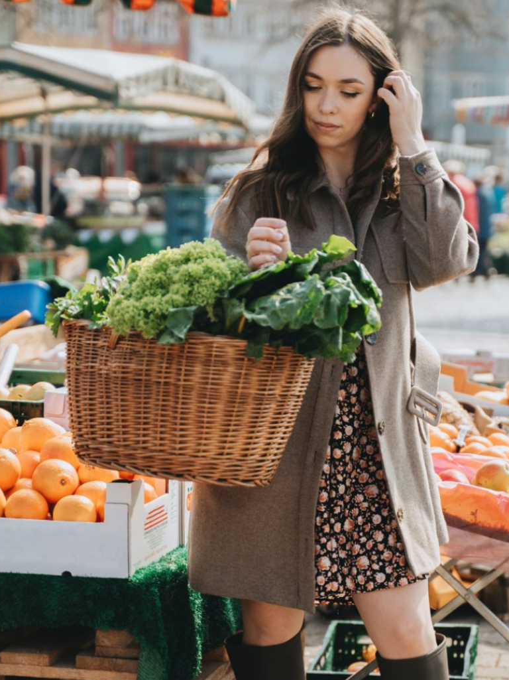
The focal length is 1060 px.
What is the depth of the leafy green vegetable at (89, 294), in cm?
229.1
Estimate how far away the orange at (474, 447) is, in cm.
389.1
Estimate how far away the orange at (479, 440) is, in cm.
402.7
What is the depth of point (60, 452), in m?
2.957
